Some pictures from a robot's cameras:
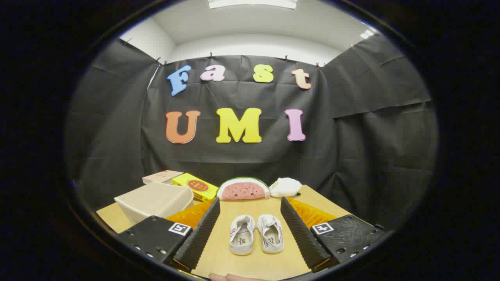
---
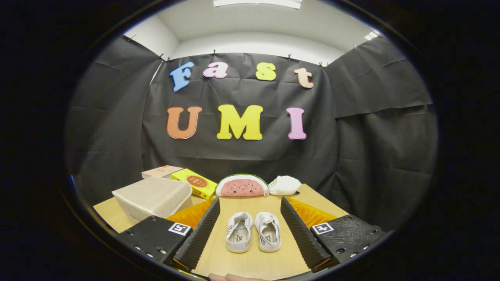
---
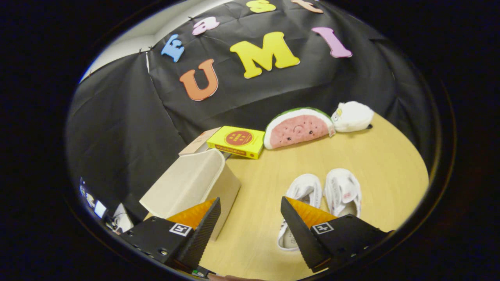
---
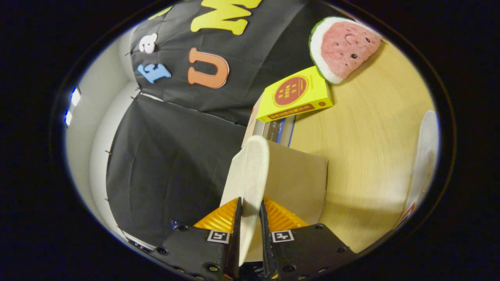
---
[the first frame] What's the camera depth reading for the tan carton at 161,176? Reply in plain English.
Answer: Along the camera's viewing axis, the tan carton at 161,176 is 0.609 m out.
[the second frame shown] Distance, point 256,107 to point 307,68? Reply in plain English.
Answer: The 3D distance between point 256,107 and point 307,68 comes to 0.797 m.
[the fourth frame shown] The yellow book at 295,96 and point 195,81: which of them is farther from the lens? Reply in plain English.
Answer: When the yellow book at 295,96 and point 195,81 are compared by camera distance, the farther is point 195,81.
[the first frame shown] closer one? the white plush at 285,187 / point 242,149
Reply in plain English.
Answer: Looking at the white plush at 285,187 and point 242,149, the camera sits closer to the white plush at 285,187.
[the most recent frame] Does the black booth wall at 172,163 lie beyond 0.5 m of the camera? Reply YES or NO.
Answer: YES
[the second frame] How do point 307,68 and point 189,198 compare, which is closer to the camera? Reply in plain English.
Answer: Of point 307,68 and point 189,198, nearest the camera position is point 189,198.
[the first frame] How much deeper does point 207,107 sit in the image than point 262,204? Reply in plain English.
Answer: Point 207,107 sits deeper in the scene than point 262,204, by 0.369 m.
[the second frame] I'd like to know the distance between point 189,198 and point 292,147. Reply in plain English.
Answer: Point 292,147 lies at a distance from point 189,198 of about 0.854 m.
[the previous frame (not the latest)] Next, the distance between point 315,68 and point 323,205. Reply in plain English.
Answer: The segment joining point 315,68 and point 323,205 has a length of 0.761 m.
